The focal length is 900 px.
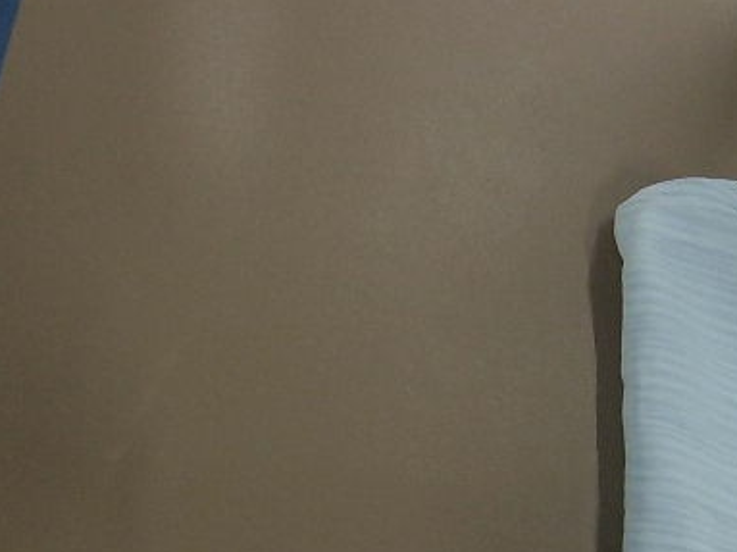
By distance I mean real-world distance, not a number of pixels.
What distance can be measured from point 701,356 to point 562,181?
9.0cm

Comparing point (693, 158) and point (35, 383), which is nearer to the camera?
point (35, 383)

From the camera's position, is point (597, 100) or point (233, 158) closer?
point (233, 158)

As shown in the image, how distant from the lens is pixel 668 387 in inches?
13.61

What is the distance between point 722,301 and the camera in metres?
0.38

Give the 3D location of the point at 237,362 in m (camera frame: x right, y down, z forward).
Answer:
(-0.043, 0.028, 0.292)

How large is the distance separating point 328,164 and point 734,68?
0.23 m

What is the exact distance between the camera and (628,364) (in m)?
0.35

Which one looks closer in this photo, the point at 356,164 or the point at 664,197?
the point at 356,164

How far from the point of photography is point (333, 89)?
13.86 inches

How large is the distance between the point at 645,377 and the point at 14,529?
0.23 metres

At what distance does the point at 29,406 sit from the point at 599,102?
270 mm

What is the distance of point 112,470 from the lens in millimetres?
265

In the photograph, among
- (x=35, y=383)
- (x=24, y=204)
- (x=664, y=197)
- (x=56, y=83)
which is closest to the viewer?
(x=35, y=383)

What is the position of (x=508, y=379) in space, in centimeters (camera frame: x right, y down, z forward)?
(5.1, 3.8, 32.5)

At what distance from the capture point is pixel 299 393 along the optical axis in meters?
0.29

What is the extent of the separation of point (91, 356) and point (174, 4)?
14.4 cm

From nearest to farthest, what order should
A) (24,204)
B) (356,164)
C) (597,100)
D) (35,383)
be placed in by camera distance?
(35,383) < (24,204) < (356,164) < (597,100)

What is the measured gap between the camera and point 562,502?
312 millimetres

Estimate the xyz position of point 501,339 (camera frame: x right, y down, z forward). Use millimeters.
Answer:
(49, 24, 331)

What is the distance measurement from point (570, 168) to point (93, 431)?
221mm

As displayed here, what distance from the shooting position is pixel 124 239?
29.6 centimetres

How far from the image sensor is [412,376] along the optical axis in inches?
12.29
